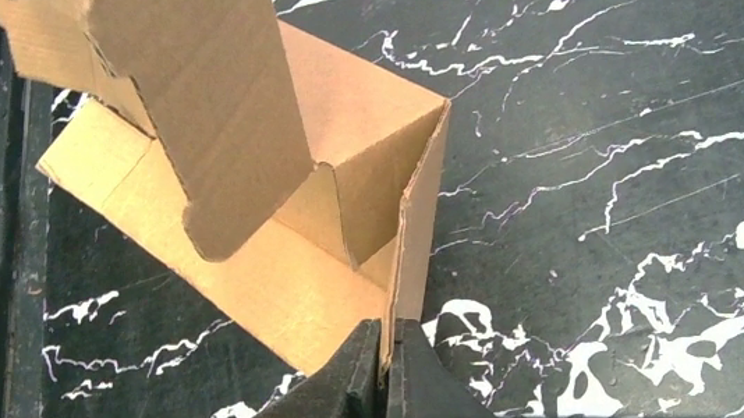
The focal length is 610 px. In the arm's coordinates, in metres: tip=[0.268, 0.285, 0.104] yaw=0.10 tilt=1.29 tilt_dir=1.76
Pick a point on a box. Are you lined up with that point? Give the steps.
Box: at (252, 149)
Going straight down, the gripper lands at: (457, 395)
Error right in the picture ≈ -0.027 m
Error up in the picture ≈ 0.042 m
Picture right, in the arm's axes = (cos(yaw), sin(yaw)) = (cos(0.10), sin(0.10)) = (0.995, 0.100)
Picture up, in the arm's axes = (-sin(yaw), cos(yaw)) = (-0.100, 0.995)
Move = error right × picture right + error up × picture up = -0.027 × (0.995, 0.100) + 0.042 × (-0.100, 0.995) = (-0.031, 0.039) m
New position = tip + move = (0.268, 0.285) + (-0.031, 0.039) = (0.237, 0.324) m
Distance to move = √((-0.031)² + 0.039²) = 0.050 m
Lined up (within 0.02 m)? 0.050 ≥ 0.02, so no
